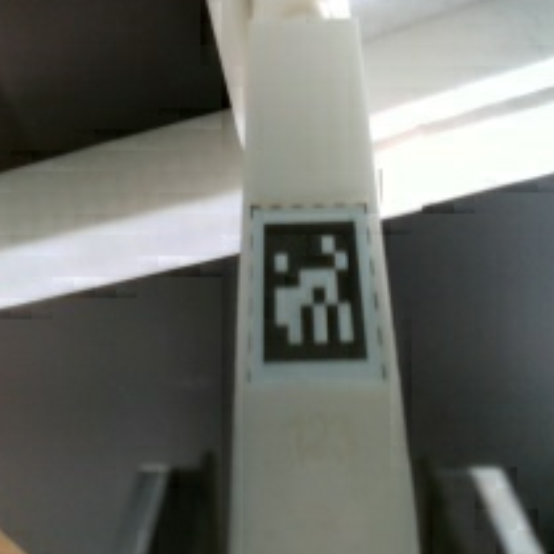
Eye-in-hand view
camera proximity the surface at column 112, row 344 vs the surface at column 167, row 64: surface at column 167, row 64
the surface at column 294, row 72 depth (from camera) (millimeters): 98
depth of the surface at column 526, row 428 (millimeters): 308
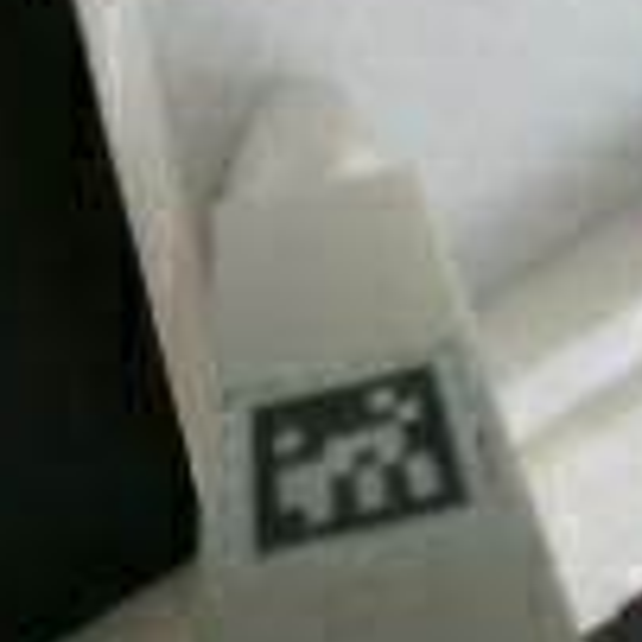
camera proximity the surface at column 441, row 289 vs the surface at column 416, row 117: surface at column 441, row 289
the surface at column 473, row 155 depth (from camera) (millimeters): 190
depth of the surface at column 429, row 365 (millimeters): 102
